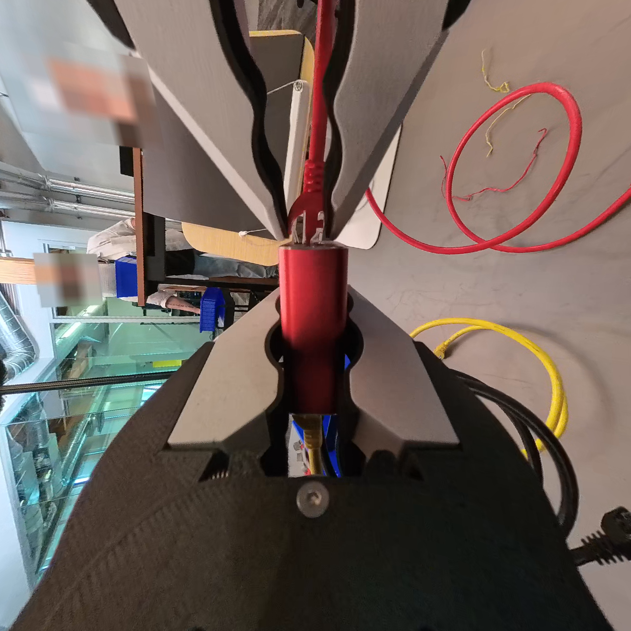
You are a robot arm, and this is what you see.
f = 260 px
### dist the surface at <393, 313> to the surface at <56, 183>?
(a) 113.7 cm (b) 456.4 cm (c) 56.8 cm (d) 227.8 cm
(b)

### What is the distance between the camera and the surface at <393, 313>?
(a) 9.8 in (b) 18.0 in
(b)

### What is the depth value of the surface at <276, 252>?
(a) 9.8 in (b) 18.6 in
(b)

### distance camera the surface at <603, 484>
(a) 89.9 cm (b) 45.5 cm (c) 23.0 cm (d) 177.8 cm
(c)

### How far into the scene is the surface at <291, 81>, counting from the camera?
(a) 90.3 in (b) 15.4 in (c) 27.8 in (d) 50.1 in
(b)

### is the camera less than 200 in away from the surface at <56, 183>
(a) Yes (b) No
(a)

